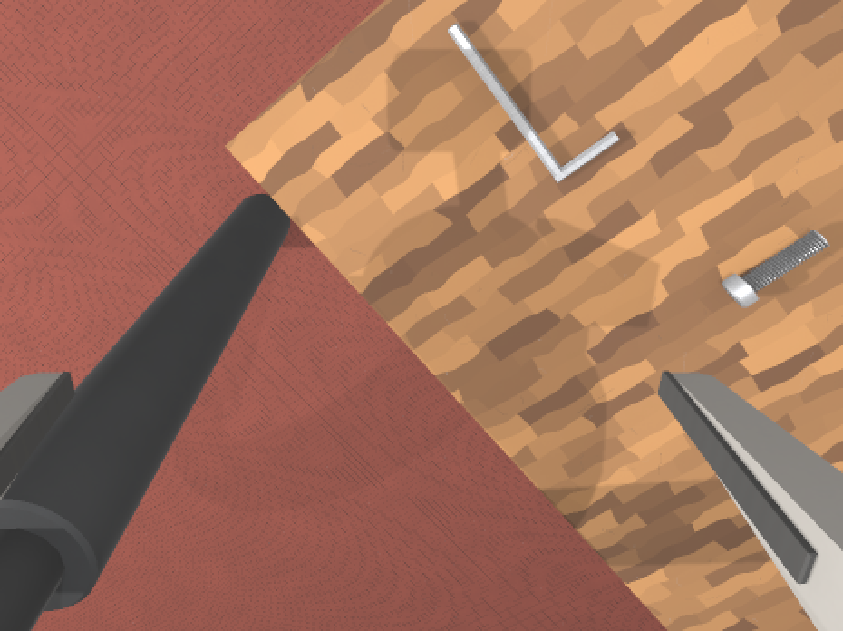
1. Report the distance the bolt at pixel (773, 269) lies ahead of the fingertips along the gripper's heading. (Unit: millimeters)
174 millimeters along the approach axis.
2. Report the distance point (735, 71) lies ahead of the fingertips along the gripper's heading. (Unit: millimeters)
Point (735, 71) is 190 millimeters ahead.
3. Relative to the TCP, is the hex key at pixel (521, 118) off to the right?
yes
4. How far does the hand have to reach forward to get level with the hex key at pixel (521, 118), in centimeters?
Roughly 19.0 centimeters ahead of the tips.
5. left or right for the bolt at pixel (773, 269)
The answer is right.
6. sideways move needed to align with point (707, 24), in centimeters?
Just about 14.4 centimeters to the right.
